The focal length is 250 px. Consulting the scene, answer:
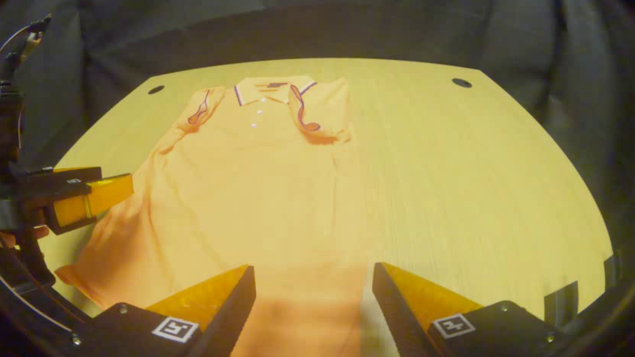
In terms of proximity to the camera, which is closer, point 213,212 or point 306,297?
point 306,297

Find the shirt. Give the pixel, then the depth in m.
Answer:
[250,204], 0.270 m

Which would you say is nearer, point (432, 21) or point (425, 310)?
point (425, 310)

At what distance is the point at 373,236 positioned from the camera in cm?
23.7

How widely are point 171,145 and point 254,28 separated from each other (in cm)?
46.0

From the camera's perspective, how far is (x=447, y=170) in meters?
0.293

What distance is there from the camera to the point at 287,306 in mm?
190

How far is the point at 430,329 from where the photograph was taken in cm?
7.1

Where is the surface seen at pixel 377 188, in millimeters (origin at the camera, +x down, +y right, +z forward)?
(14, 71, 281)

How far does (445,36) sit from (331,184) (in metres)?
0.622

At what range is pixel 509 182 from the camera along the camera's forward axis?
270mm

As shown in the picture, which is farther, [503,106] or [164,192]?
[503,106]

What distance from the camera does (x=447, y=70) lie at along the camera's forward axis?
21.34 inches

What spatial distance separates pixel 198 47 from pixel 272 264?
0.725 metres

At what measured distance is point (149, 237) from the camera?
0.755 ft

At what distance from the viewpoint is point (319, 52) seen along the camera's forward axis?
593 millimetres

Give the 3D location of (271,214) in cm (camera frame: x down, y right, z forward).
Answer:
(4.5, -4.9, 26.0)

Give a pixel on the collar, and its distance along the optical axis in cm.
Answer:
(269, 90), 45.0 cm

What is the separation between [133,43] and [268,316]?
37.95 inches
